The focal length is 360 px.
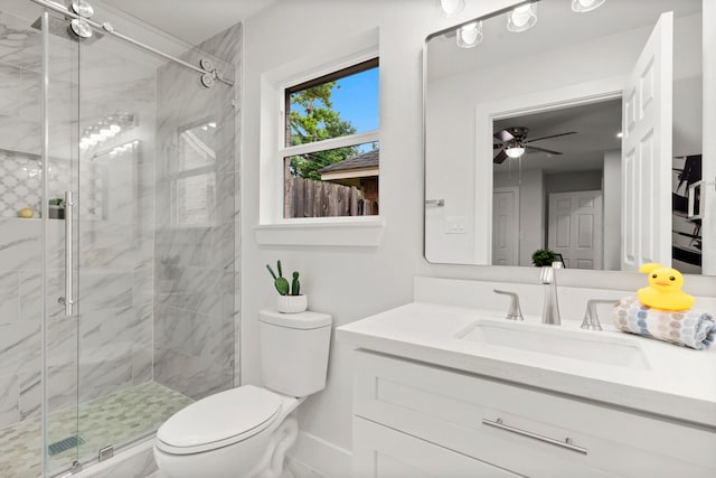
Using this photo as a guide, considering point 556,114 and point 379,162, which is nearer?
point 556,114

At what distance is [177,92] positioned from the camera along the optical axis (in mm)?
2104

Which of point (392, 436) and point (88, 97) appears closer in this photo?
point (392, 436)

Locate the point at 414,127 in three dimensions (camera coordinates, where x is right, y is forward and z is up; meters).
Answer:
(0.24, 1.53, 0.47)

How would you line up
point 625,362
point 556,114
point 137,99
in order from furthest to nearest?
point 137,99
point 556,114
point 625,362

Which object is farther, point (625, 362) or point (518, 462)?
point (625, 362)

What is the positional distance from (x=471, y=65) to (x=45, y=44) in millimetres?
1771

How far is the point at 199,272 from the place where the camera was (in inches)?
85.9

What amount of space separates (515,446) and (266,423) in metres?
0.98

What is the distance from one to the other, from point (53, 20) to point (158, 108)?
62cm

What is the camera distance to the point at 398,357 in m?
0.96

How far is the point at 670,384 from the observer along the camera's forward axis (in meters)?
0.66

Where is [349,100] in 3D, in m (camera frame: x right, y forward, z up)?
(-0.04, 1.95, 0.74)

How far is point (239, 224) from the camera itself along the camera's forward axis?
2.22m

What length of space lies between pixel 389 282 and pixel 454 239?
1.14 feet

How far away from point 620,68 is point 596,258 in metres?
0.59

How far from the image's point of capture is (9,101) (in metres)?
2.13

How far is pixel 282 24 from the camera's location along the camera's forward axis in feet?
6.57

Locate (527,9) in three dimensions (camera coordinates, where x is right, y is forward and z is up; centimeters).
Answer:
(60, 129, 81)

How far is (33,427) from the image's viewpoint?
2.04 metres

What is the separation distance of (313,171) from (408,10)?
3.02 feet

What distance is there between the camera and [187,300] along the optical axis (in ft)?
7.20

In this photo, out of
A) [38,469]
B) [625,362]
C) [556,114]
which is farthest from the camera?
[38,469]
